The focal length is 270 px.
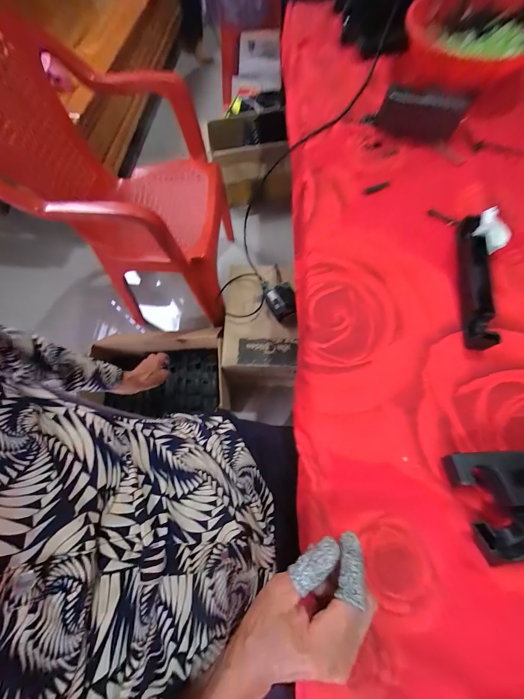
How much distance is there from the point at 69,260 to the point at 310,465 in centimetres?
128.6

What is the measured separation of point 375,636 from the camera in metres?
0.237

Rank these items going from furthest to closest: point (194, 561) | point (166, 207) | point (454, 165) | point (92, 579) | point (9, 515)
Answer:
point (166, 207) > point (454, 165) > point (194, 561) > point (92, 579) > point (9, 515)

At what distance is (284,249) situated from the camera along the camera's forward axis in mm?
1034

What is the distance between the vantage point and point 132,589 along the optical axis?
218 mm

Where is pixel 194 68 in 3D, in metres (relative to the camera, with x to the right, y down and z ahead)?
(-0.489, -2.026, 1.920)

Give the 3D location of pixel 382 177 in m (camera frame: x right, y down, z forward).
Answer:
(0.209, -0.298, 0.462)

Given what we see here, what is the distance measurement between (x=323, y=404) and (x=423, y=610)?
8.02 inches

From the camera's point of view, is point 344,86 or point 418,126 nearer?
point 418,126

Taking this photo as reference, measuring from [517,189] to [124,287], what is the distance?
0.910 meters

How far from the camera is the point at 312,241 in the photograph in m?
0.437

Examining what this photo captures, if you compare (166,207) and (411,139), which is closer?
(411,139)

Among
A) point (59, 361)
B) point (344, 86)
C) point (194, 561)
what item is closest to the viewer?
point (194, 561)

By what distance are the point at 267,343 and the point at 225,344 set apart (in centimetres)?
10.8

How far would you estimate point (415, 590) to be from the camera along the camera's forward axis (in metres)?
0.247

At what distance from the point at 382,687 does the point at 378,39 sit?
3.793 feet

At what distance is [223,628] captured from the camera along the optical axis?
0.257m

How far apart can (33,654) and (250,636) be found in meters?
0.145

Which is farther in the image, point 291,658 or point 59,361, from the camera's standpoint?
point 59,361

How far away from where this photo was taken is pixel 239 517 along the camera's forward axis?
30.3 cm

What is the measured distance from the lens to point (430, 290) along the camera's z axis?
0.383m

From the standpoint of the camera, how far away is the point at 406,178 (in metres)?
0.466

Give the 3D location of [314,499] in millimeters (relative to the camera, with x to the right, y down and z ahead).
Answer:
(56, 160, 284)
